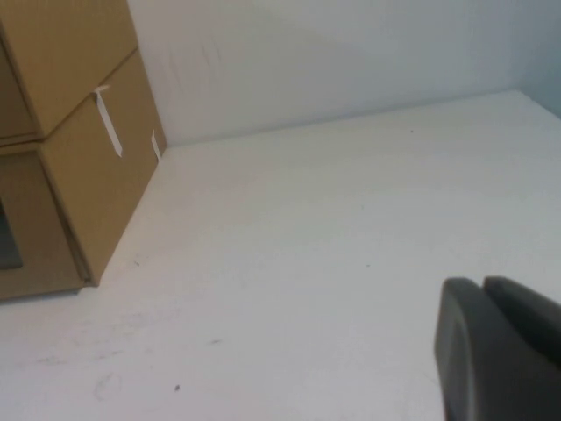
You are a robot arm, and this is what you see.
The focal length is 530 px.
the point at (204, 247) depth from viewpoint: 52.8 centimetres.
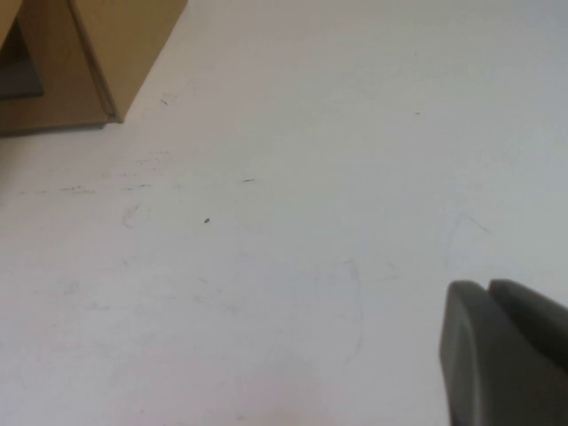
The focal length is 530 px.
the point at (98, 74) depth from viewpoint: 43.7 centimetres.
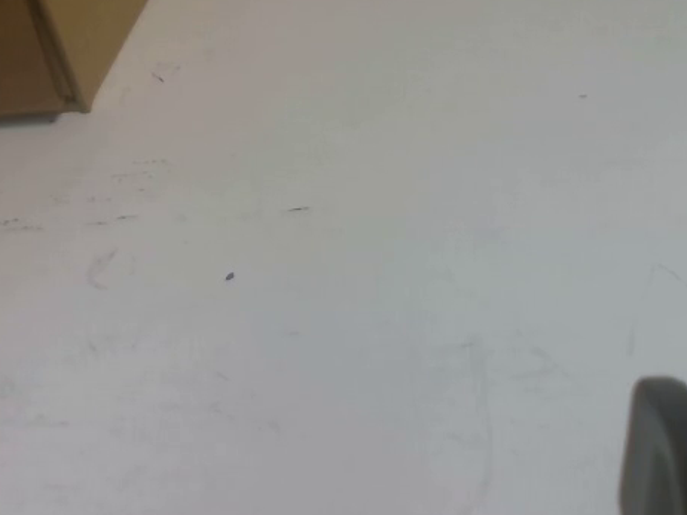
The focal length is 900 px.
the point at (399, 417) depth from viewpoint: 28.9 centimetres.
